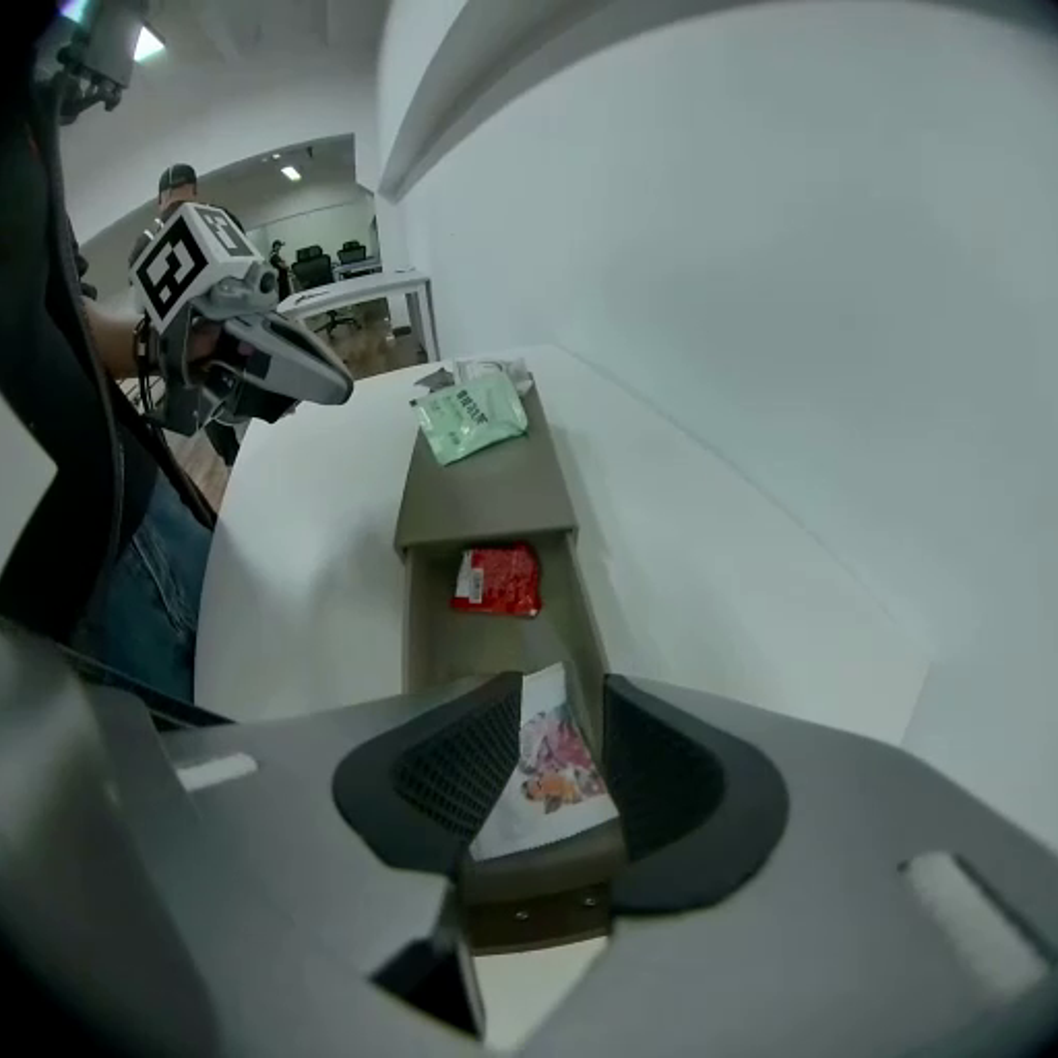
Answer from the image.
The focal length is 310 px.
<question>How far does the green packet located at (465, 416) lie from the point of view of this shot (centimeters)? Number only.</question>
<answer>25.6</answer>
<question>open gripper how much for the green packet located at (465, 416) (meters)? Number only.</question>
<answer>0.090</answer>
